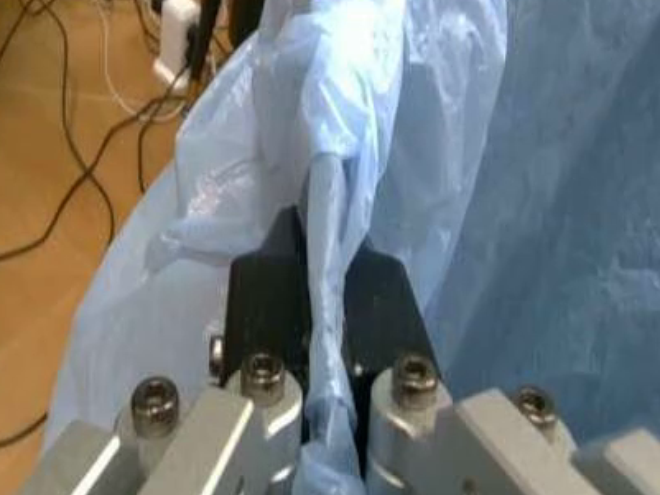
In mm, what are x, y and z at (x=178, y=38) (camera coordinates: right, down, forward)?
(-368, -381, 1256)

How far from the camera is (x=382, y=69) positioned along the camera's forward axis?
0.405 feet

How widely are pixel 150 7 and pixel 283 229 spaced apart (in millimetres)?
1508

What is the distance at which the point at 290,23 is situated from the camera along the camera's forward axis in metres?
0.121

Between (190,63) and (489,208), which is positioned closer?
(489,208)

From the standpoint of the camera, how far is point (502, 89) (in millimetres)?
179

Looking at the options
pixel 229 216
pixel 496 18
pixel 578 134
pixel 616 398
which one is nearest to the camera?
pixel 229 216

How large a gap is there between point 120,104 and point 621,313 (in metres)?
1.237

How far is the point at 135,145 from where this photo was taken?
1.198 metres

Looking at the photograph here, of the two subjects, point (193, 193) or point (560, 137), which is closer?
point (193, 193)

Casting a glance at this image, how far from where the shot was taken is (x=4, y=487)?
769mm

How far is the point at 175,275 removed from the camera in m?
0.132

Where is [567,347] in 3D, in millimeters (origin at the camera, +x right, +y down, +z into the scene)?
(90, 29, 216)

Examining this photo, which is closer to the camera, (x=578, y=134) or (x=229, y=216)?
(x=229, y=216)

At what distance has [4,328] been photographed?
0.902 metres

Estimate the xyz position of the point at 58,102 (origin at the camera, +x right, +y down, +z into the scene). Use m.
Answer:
(-0.641, -0.257, 1.186)

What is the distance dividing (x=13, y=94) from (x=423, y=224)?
1277 mm

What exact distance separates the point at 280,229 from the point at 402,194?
0.182ft

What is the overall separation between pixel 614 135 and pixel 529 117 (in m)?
0.029

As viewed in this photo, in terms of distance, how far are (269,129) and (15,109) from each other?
1.248 meters

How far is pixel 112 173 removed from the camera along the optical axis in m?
1.140

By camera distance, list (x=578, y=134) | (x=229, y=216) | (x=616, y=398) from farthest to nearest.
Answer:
(x=616, y=398) → (x=578, y=134) → (x=229, y=216)

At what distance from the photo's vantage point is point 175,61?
1291 millimetres
